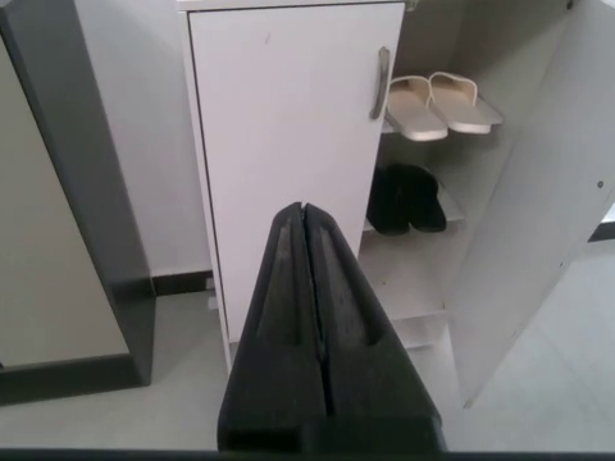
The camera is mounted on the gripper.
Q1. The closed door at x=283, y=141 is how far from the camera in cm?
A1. 52.3

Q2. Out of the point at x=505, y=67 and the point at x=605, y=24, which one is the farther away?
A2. point at x=505, y=67

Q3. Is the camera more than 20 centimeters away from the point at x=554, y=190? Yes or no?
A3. Yes

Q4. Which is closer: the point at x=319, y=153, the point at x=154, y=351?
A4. point at x=319, y=153

